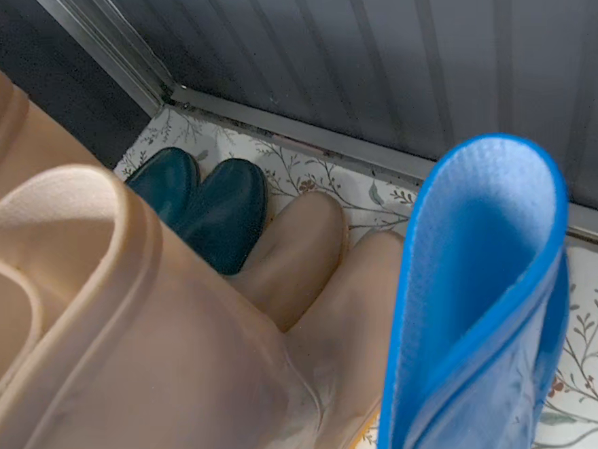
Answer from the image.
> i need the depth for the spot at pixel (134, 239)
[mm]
Roughly 143 millimetres.
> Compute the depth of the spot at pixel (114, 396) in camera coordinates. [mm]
Roughly 152 millimetres.
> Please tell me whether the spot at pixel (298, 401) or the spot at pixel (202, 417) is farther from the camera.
The spot at pixel (298, 401).
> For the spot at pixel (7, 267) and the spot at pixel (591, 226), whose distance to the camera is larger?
The spot at pixel (591, 226).
